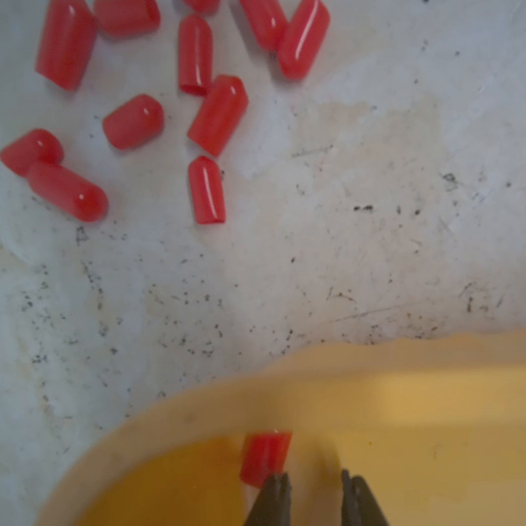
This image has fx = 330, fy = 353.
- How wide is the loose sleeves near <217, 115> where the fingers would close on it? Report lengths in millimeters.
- It measures about 10 millimeters.
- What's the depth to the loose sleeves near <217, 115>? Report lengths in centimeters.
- It's roughly 9.1 centimeters from the lens.
